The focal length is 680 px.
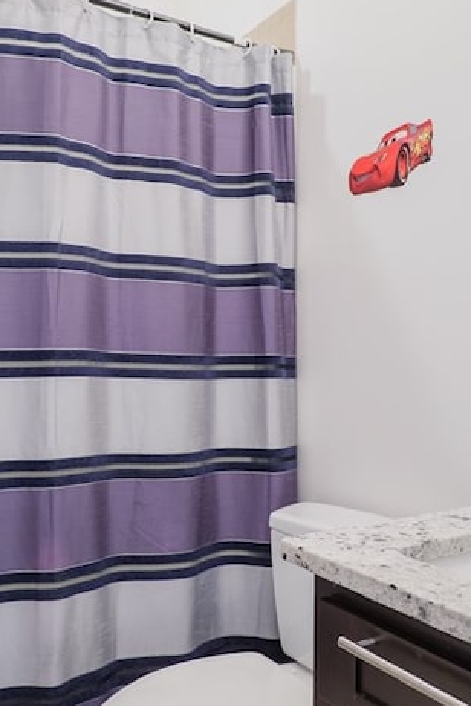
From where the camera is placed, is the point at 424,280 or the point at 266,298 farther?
the point at 266,298

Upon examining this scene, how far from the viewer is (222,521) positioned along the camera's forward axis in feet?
5.96

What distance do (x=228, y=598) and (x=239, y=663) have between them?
32 cm

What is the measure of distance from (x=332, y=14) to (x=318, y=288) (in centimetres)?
72

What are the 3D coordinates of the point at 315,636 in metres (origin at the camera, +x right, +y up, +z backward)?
(0.11, -0.40, -0.96)

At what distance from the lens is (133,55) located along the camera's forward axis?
1.74 m

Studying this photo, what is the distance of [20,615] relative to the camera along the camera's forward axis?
156cm

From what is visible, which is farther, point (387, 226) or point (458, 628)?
point (387, 226)

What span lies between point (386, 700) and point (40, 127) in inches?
54.6

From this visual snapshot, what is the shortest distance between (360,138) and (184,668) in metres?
1.32

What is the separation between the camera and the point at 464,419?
1400 millimetres

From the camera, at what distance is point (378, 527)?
1058 mm

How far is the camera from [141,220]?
174 centimetres

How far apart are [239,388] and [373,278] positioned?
472mm

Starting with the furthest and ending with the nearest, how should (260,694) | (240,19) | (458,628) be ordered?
(240,19) → (260,694) → (458,628)

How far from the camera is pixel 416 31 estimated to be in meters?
1.52

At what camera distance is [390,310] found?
1594mm

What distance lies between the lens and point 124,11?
5.76 feet

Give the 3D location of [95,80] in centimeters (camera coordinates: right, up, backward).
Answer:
(-34, 67, -167)

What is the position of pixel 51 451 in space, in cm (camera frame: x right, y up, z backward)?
(-43, -23, -158)

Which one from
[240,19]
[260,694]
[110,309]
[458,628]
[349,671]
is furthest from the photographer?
[240,19]

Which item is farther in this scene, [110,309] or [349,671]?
[110,309]

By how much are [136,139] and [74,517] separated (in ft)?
3.12
